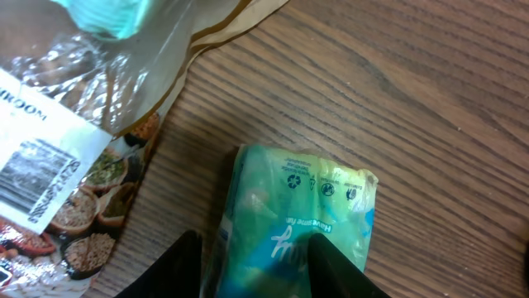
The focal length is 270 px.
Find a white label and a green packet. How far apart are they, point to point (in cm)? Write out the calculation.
White label: pixel (54, 144), depth ≈ 7.6 cm
Green packet: pixel (298, 195), depth ≈ 8.8 cm
Difference across the image ≈ 7.3 cm
Depth difference = 8.8 - 7.6 = 1.2 cm
Distance = sqrt(difference across the image^2 + depth difference^2) = sqrt(7.3^2 + 1.2^2) = 7.4 cm
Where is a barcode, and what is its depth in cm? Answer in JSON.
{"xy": [37, 161], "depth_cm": 7.5}
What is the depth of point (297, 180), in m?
0.09
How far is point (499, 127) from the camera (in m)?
0.13
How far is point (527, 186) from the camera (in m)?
0.13
